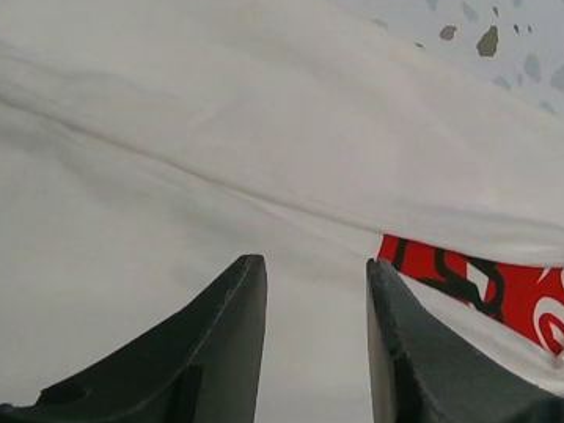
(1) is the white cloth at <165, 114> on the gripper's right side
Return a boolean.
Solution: false
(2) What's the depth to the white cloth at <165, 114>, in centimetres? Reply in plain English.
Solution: It's roughly 29.9 cm from the lens.
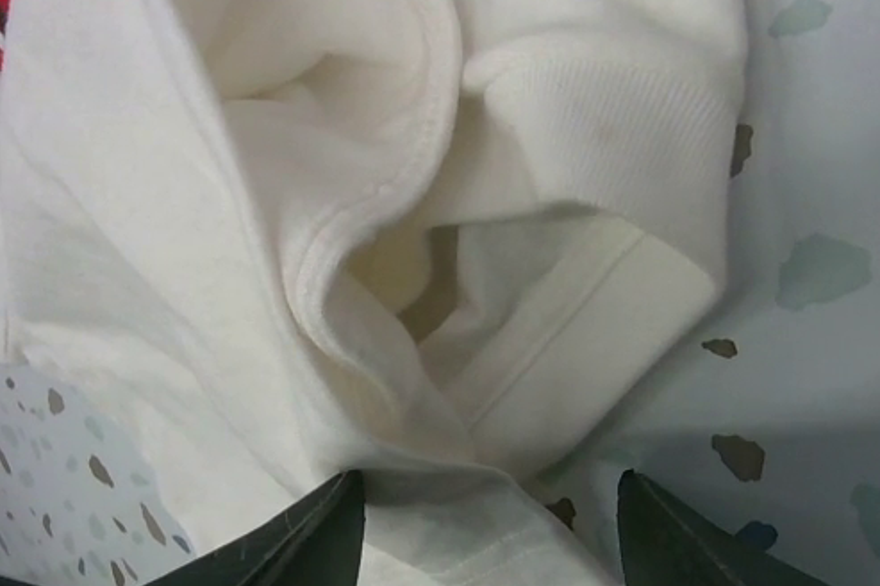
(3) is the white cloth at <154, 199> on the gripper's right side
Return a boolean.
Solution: false
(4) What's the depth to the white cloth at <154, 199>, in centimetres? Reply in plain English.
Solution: It's roughly 13.8 cm from the lens.
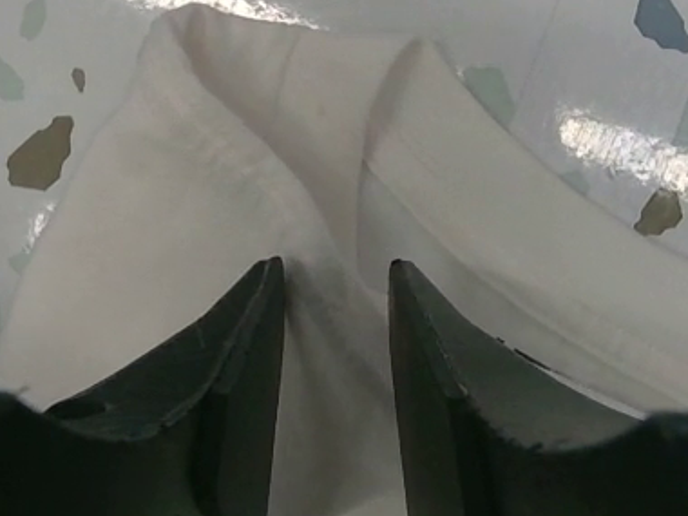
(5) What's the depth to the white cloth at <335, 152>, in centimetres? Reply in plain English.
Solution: It's roughly 16.7 cm from the lens.
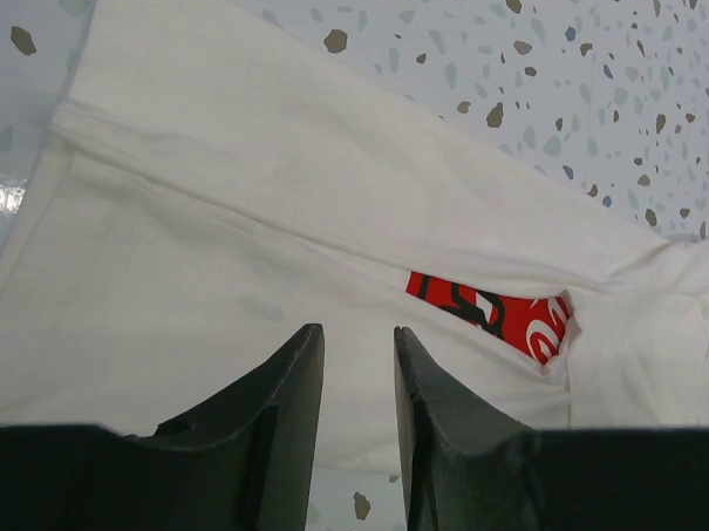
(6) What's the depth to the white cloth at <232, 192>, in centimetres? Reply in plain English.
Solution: It's roughly 26.6 cm from the lens.
